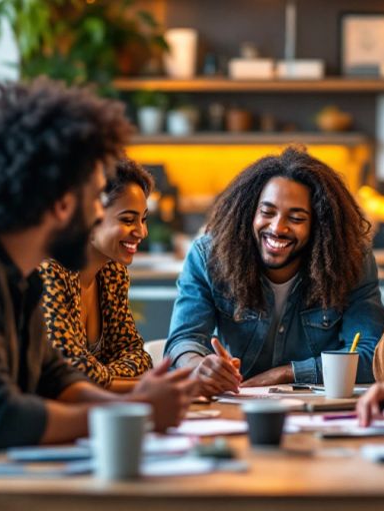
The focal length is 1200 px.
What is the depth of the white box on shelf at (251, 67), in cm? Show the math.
Opposite edges: (228, 69), (274, 69)
True size ≈ 27.7 cm
Apparent size = 274 − 228 = 46 px
Distance = focal length × true size / apparent size = 1200 × 27.7 / 46 = 722.6 cm
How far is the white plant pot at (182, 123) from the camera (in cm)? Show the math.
Opposite edges: (166, 121), (197, 121)
True size ≈ 18.5 cm
Apparent size = 197 − 166 = 31 px
Distance = focal length × true size / apparent size = 1200 × 18.5 / 31 = 716.1 cm
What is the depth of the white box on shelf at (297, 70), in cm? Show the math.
Opposite edges: (276, 68), (325, 69)
True size ≈ 29.0 cm
Apparent size = √((325 − 276)² + (69 − 68)²) = 49 px
Distance = focal length × true size / apparent size = 1200 × 29.0 / 49 = 710.2 cm
